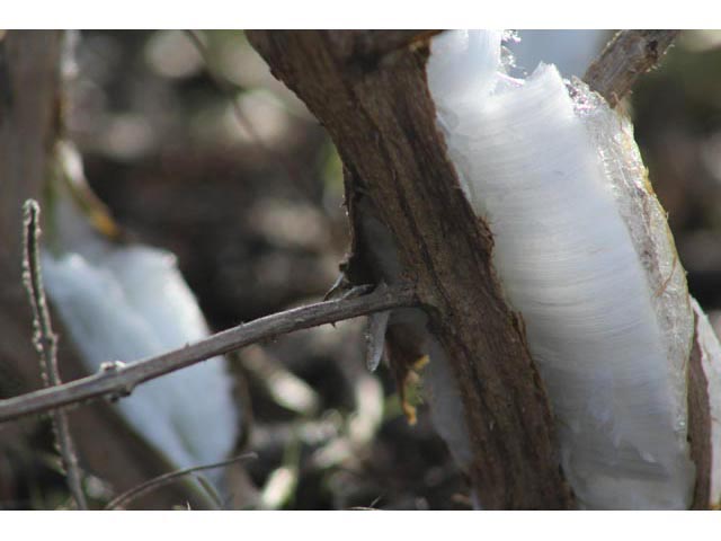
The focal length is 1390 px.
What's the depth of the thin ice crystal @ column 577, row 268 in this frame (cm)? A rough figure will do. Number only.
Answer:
20
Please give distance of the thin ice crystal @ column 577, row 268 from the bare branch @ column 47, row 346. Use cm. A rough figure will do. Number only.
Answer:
8
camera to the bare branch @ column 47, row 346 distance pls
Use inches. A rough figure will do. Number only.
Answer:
9
